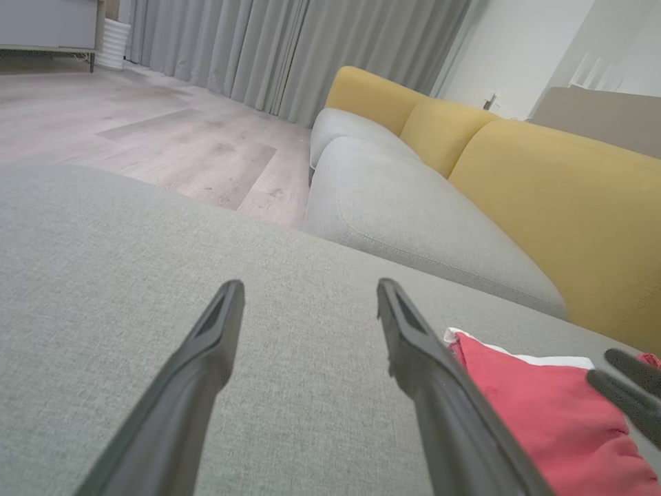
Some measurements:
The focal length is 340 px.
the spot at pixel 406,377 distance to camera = 3.3in
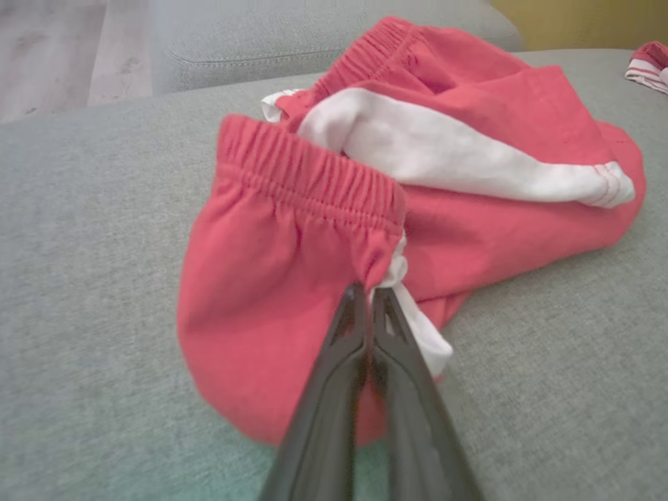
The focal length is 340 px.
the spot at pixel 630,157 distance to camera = 5.6in
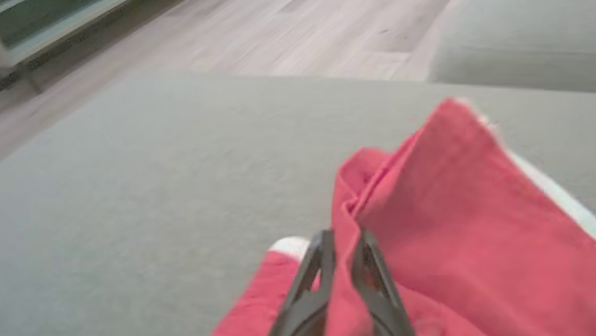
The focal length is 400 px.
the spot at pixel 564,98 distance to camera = 11.3in
